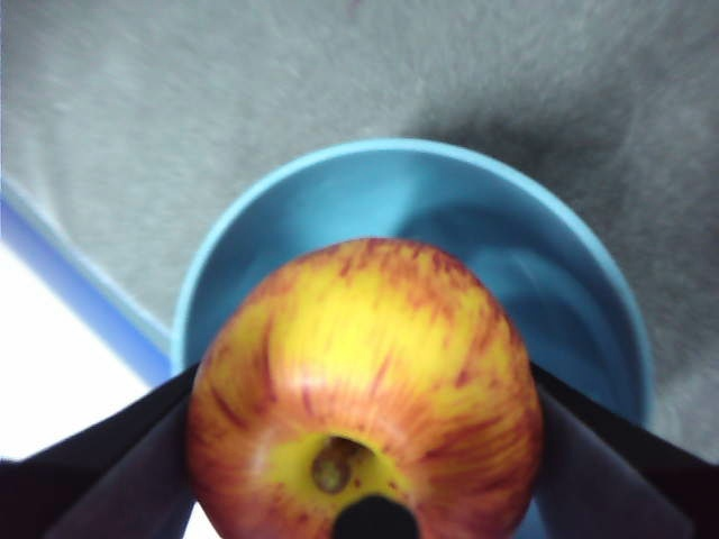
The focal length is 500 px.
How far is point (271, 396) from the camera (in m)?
0.082
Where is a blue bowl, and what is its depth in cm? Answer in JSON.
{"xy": [445, 195], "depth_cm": 14.9}
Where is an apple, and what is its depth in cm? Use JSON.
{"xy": [367, 373], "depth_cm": 8.0}
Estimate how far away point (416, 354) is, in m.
0.081
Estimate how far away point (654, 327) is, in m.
0.161
